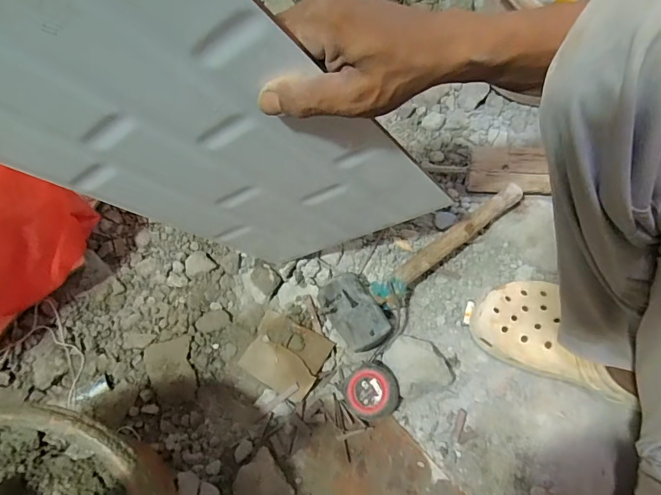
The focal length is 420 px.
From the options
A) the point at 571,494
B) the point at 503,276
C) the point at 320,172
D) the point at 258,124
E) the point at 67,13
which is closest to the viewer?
the point at 67,13

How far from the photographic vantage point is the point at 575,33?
0.215 m

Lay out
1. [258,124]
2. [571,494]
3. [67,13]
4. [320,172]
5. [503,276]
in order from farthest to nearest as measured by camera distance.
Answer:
[503,276] → [571,494] → [320,172] → [258,124] → [67,13]

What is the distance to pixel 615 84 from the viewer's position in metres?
0.192

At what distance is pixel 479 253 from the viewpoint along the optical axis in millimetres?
589

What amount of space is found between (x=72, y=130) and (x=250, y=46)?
5.87 inches

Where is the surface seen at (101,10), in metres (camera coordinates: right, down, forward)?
(-0.116, -0.120, 0.215)

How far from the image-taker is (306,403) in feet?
1.712

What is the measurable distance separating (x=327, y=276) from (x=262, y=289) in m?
0.089

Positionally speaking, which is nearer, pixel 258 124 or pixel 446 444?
pixel 258 124

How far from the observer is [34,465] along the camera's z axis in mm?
322

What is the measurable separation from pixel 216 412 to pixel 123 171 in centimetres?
32.5

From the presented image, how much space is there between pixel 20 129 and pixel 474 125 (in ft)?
1.877

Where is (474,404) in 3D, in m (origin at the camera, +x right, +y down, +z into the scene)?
(0.175, 0.192, 0.516)

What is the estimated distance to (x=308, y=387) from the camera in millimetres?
526

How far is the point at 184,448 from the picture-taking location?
505 mm

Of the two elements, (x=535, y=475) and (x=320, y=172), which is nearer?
(x=320, y=172)

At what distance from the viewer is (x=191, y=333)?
555 mm

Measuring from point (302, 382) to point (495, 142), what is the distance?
0.449 meters

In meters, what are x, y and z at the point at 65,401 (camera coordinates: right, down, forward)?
(-0.321, 0.186, 0.511)

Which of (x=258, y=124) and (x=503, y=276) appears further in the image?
(x=503, y=276)

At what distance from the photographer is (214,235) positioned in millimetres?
473

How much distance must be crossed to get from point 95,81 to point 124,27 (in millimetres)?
51
